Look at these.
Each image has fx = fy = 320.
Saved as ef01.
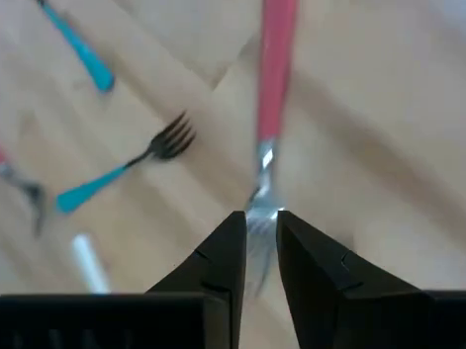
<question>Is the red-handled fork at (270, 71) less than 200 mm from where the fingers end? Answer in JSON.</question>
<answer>{"estimate": true}</answer>
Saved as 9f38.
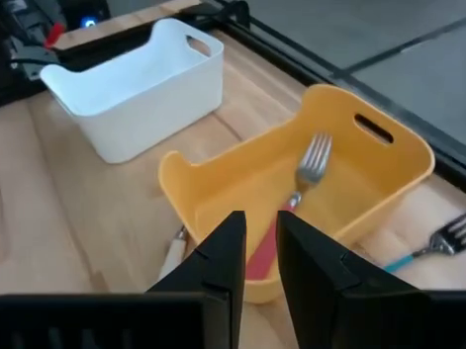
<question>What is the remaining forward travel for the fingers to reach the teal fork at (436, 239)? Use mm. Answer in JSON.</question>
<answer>{"estimate_mm": 151}</answer>
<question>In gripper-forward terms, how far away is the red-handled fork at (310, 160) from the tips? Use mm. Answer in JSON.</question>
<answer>{"estimate_mm": 228}</answer>
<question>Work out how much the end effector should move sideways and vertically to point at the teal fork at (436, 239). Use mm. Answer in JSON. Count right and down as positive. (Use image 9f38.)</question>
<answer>{"right_mm": 167, "down_mm": 100}</answer>
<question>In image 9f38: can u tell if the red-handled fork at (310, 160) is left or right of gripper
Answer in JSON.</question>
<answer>{"estimate": "right"}</answer>
